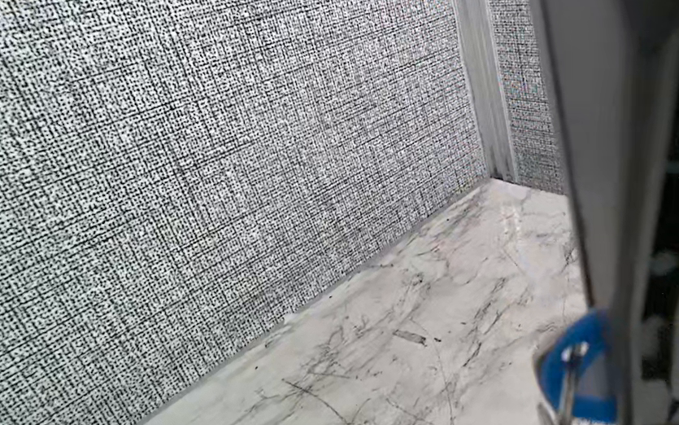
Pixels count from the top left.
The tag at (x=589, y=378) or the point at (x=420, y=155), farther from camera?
the point at (x=420, y=155)

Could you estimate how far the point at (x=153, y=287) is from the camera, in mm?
640 mm

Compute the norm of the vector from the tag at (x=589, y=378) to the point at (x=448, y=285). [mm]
549 mm

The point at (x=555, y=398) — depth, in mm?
79 mm

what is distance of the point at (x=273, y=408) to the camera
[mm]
558 mm

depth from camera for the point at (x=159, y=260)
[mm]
639 mm

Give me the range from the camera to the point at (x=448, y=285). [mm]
617 mm

